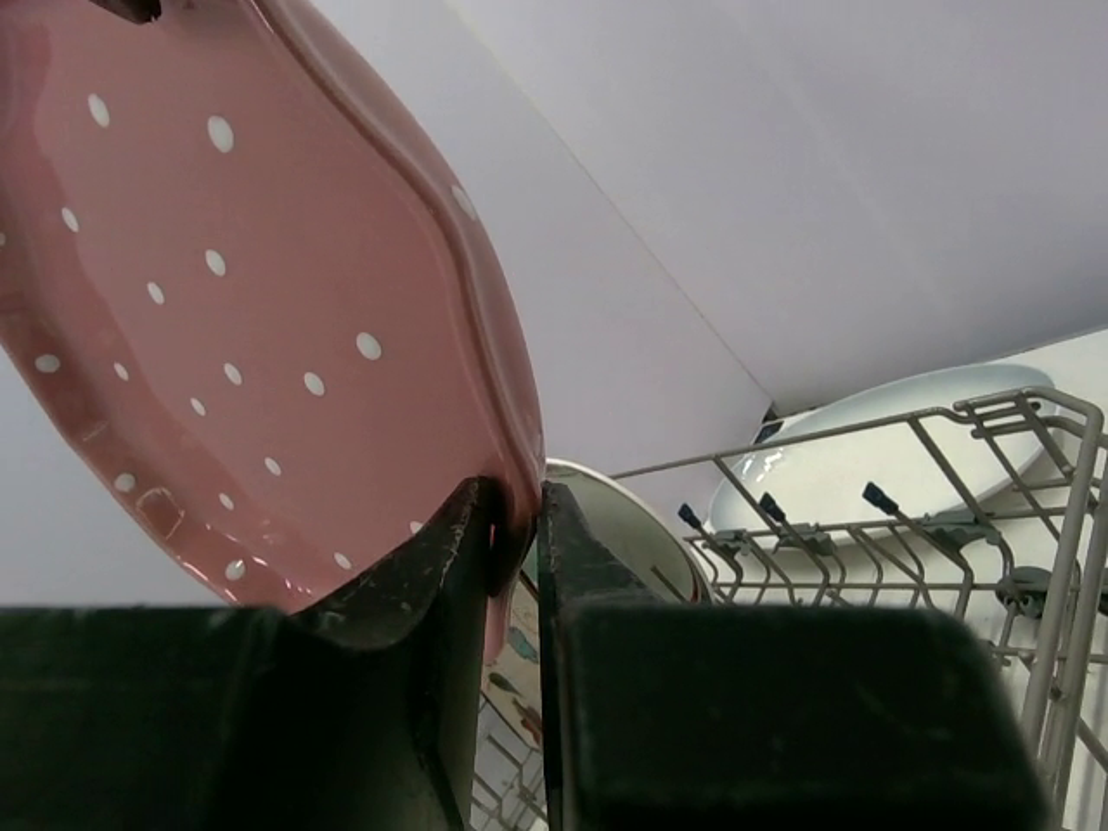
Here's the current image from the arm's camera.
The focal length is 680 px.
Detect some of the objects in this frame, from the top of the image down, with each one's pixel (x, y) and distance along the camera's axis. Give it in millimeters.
white oval plate: [823, 482], 638 mm
metal dish rack: [1024, 566], 396 mm
metal dish rack: [508, 792], 578 mm

